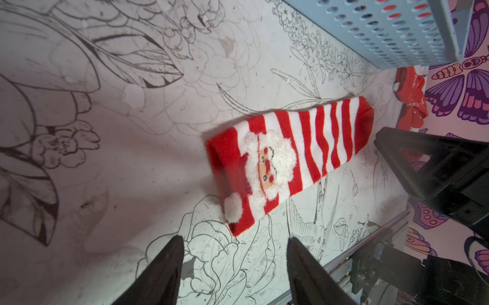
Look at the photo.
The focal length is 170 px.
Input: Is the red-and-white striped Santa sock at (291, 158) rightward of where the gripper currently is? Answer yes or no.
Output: yes
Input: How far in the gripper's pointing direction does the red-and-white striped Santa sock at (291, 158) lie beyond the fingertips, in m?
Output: 0.083
